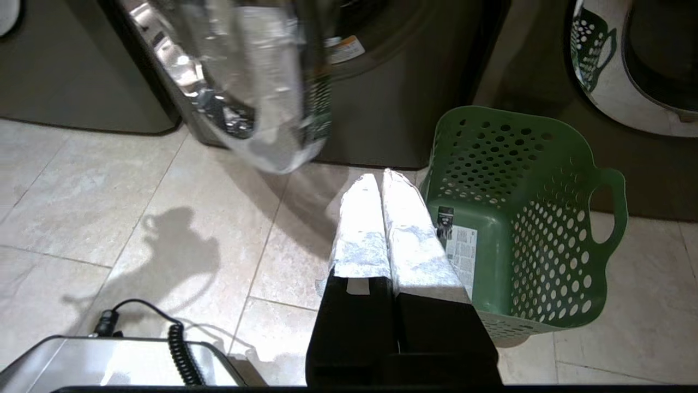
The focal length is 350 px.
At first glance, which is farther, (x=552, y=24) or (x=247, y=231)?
(x=247, y=231)

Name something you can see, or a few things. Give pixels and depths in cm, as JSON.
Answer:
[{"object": "basket", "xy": [523, 218], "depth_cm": 81.5}]

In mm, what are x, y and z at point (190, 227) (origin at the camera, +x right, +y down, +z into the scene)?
(-402, 78, 887)

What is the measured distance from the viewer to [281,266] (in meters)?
0.836

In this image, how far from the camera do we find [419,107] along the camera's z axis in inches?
30.06

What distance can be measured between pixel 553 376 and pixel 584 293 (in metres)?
0.292

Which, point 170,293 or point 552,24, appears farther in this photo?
point 170,293

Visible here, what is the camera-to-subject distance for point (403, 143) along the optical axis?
869mm

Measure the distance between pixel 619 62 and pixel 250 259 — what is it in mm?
817

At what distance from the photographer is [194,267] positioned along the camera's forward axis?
0.832 m

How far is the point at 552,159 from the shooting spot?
2.283 feet

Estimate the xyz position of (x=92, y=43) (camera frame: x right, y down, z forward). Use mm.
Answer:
(-564, -335, 766)

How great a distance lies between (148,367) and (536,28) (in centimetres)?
77.8

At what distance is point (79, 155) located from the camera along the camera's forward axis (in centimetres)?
100.3

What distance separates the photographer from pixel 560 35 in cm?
55.6

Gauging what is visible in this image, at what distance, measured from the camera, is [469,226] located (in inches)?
35.13

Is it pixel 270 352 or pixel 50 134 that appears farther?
pixel 50 134

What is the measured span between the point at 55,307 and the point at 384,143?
84.5cm
